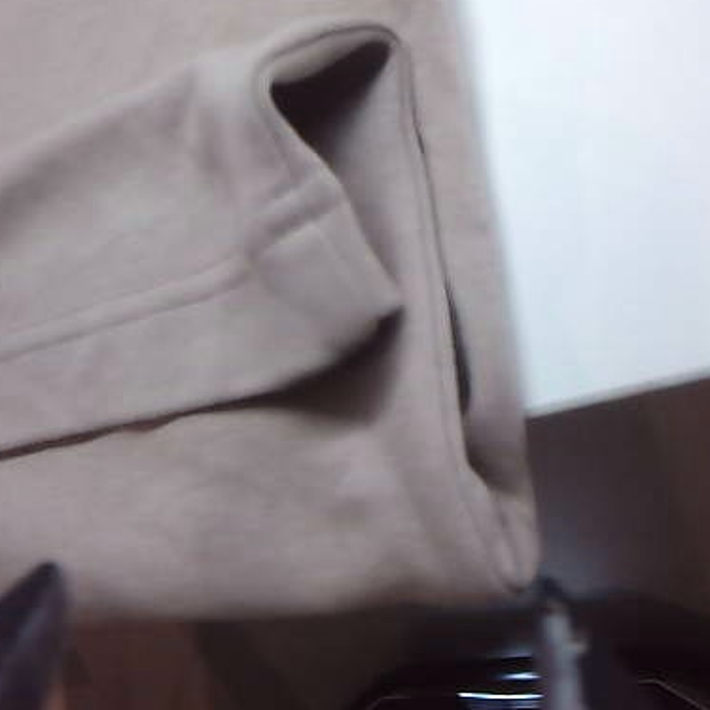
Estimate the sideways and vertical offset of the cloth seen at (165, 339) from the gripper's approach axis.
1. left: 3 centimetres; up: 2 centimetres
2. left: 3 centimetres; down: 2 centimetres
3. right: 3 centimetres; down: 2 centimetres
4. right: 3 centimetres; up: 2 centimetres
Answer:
2
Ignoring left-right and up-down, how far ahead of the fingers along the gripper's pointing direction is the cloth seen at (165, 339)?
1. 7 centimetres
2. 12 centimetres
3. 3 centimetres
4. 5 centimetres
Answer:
1
